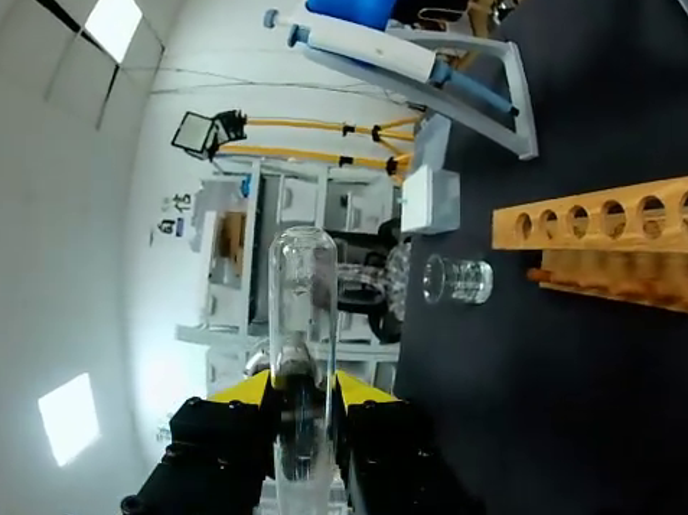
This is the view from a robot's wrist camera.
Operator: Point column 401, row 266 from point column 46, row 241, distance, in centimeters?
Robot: 215.1 centimeters
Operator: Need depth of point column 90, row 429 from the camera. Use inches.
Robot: 57.9 inches
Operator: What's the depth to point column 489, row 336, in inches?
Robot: 14.5 inches
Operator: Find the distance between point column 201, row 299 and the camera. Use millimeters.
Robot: 1784 millimeters
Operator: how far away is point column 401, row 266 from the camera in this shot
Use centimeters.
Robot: 156.5 centimeters
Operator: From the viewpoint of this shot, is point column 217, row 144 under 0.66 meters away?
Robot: no
